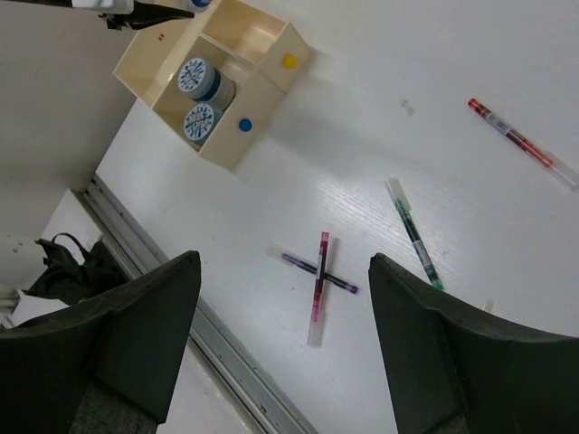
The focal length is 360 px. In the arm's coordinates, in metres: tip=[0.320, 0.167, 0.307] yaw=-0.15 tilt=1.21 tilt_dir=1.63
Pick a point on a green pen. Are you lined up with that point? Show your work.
Green pen: pixel (393, 184)
Spot straight below the gripper: (420, 297)
Gap right in the image ≈ -0.019 m
Gap up in the image ≈ 0.134 m
Image right, in the arm's axes = (cos(yaw), sin(yaw)) = (cos(-0.15), sin(-0.15)) = (0.989, -0.149)
Image up, in the arm's axes = (-sin(yaw), cos(yaw)) = (0.149, 0.989)
Move = gap right × image right + gap up × image up = -0.019 × (0.989, -0.149) + 0.134 × (0.149, 0.989) = (0.001, 0.135) m
Target = tip + move = (0.320, 0.167) + (0.001, 0.135) = (0.321, 0.302) m
Distance to move = √(0.001² + 0.135²) = 0.135 m
Lined up (within 0.02 m)? 0.135 ≥ 0.02, so no
